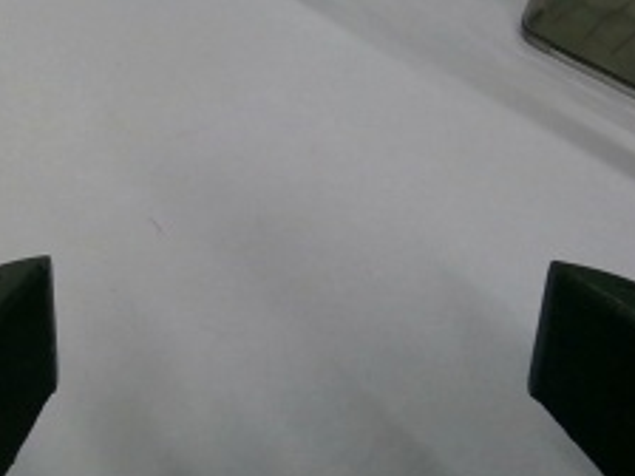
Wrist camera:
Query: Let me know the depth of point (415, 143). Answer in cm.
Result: About 17.4 cm.
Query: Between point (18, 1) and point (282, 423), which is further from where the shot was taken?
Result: Point (18, 1).
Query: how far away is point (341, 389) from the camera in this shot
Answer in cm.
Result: About 13.0 cm.
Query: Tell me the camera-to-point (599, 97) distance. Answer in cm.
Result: About 19.2 cm.
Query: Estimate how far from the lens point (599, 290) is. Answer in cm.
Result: About 8.8 cm.
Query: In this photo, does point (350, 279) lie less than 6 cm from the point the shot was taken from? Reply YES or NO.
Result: NO.
